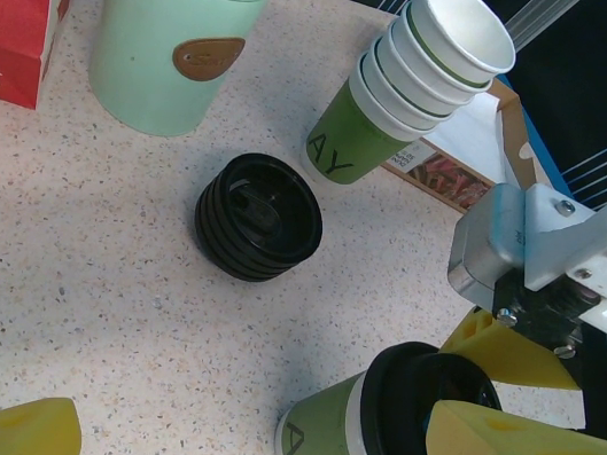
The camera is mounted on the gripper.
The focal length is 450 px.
Depth of the cup at (355, 135) from the viewer? Report lengths in millimeters. A rough figure will do. Answer: About 377 millimeters.
By how much, and which way, is the cup at (355, 135) off to the side of the gripper? Report lengths in millimeters. A rough figure will do. Answer: 84 millimeters right.
